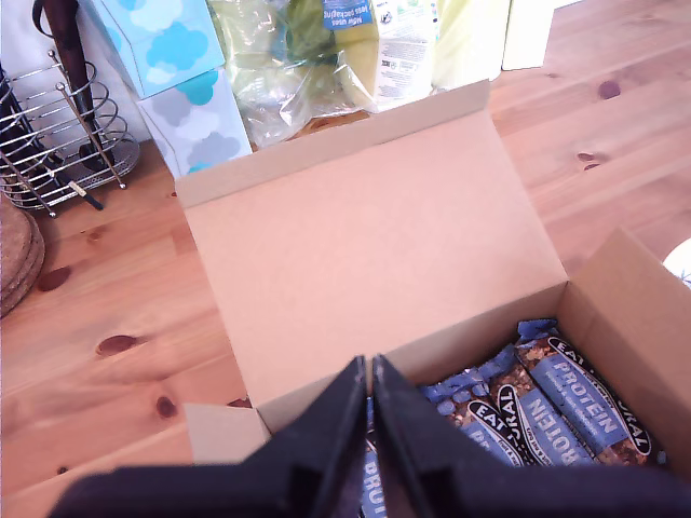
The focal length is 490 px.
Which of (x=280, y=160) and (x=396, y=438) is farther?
(x=280, y=160)

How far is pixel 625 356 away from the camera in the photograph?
0.31 m

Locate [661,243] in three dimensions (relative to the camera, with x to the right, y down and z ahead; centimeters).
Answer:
(28.8, -2.0, 45.9)

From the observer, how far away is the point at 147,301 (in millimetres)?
488

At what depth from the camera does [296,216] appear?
331 millimetres

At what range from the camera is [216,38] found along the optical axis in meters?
0.50

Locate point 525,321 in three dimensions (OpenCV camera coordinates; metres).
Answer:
(0.127, 0.041, 0.361)

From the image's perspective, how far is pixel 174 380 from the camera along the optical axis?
42.7 cm

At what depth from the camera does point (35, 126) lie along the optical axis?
0.56 meters

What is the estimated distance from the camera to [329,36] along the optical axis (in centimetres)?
54.0

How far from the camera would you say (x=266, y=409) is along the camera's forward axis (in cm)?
31.1

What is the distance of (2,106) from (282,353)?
43.2 centimetres

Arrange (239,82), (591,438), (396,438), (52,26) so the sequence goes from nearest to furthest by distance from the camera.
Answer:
(396,438)
(591,438)
(52,26)
(239,82)

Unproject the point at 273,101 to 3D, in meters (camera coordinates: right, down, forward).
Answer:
(-0.096, -0.199, 0.596)

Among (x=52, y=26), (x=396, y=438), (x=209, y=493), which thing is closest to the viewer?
(x=209, y=493)

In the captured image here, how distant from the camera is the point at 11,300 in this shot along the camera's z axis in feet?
1.63

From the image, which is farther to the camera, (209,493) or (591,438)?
(591,438)

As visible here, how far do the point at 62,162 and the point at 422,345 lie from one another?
1.648 ft

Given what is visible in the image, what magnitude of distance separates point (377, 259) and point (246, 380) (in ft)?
0.38

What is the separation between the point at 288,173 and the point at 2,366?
1.139ft

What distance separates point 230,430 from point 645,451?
0.835 ft

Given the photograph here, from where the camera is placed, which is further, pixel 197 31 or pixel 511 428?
pixel 197 31

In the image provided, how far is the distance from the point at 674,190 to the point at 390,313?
36.7cm
